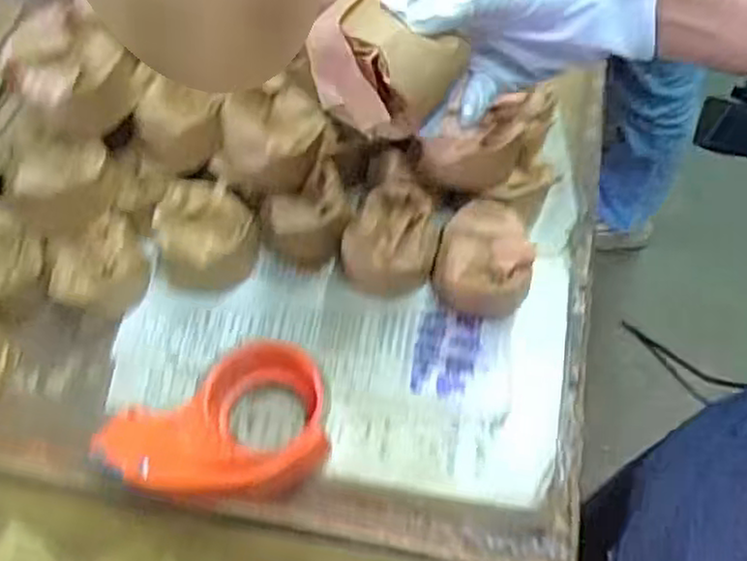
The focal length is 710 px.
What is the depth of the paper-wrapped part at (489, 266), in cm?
54.8
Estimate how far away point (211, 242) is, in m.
0.54
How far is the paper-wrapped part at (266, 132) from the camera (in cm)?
54.8
